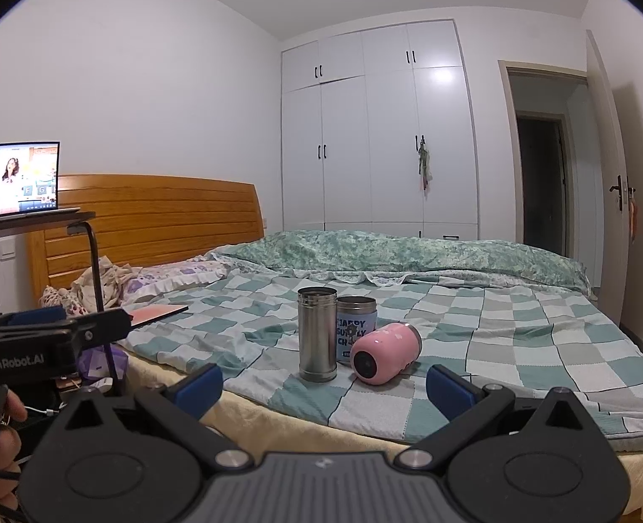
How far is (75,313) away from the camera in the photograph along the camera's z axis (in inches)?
30.83

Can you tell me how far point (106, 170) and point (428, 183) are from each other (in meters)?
2.166

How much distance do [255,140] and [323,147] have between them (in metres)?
0.585

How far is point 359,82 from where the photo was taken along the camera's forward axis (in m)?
2.386

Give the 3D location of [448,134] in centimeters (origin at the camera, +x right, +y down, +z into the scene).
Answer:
(96.3, -99.7, 212.9)

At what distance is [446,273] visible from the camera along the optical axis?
1132 mm

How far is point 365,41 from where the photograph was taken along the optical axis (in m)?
2.294

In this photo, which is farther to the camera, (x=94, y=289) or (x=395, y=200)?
(x=395, y=200)

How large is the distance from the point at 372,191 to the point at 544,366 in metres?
2.171

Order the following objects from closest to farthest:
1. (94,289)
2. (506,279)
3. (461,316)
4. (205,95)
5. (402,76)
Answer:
(94,289), (461,316), (506,279), (205,95), (402,76)

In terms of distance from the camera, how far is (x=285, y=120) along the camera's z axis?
9.071ft

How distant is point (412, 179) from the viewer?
7.569 ft

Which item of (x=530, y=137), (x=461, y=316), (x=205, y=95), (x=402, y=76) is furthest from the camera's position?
(x=530, y=137)

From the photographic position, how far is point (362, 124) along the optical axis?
2.433m

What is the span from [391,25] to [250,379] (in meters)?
2.956

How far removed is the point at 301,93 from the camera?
2652 mm

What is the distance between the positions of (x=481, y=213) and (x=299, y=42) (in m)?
2.354

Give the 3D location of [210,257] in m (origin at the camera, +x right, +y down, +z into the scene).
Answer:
(-0.566, -0.025, 1.528)

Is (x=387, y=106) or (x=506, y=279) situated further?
(x=387, y=106)

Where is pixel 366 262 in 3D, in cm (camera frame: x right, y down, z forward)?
(19.8, 0.2, 136.6)

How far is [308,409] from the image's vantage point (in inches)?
14.83

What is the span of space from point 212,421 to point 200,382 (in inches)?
15.08

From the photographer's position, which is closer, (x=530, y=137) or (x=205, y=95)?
(x=205, y=95)
